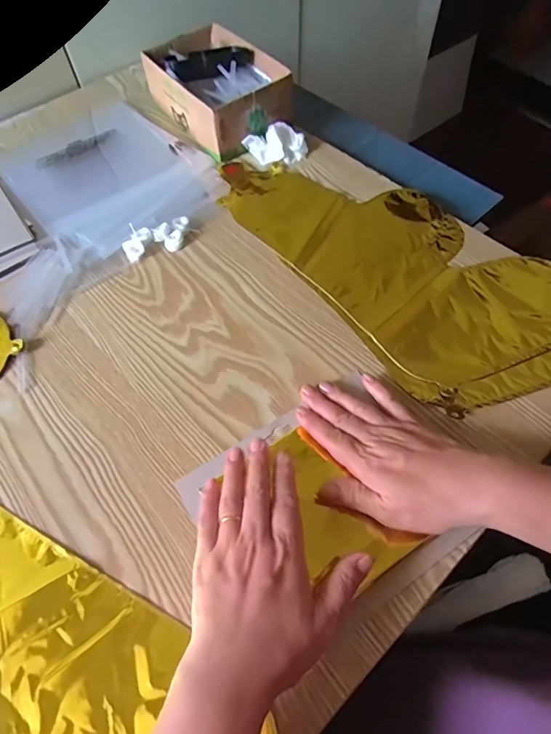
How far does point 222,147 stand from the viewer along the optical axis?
1.855ft

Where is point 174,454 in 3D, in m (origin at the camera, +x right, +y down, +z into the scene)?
(-0.088, 0.076, 0.384)

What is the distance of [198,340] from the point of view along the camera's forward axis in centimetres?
44.4

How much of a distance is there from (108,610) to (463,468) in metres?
0.277

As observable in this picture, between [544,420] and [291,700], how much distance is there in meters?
0.298

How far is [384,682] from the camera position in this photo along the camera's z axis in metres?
0.345

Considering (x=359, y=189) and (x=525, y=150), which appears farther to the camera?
(x=525, y=150)

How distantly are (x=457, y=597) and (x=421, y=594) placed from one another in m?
0.203

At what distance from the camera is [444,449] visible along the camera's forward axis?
331 millimetres

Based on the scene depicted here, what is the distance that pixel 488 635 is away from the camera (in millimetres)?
430

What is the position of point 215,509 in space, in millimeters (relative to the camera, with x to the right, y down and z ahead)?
(-43, 103, 320)

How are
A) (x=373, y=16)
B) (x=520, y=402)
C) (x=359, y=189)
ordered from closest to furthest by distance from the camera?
(x=520, y=402) → (x=359, y=189) → (x=373, y=16)

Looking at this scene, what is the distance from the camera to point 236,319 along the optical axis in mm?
455

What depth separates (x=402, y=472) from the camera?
0.321 m

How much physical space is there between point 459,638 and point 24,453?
17.36 inches

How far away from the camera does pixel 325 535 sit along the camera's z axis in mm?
342

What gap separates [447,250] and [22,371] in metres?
0.463

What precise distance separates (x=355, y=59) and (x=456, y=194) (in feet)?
3.943

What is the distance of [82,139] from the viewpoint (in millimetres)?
631

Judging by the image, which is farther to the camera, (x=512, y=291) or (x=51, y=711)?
(x=512, y=291)

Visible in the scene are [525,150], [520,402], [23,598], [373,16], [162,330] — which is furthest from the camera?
[525,150]

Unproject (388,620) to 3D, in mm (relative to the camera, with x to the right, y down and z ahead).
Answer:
(80, 179, 313)

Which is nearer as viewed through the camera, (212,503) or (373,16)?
(212,503)
